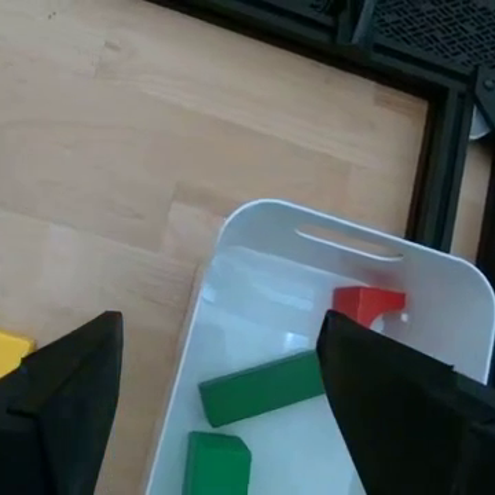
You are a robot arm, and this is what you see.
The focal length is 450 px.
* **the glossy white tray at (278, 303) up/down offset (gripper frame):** Down: 7.3 cm
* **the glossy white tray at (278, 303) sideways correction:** Right: 4.8 cm
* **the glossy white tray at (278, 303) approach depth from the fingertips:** 15.1 cm
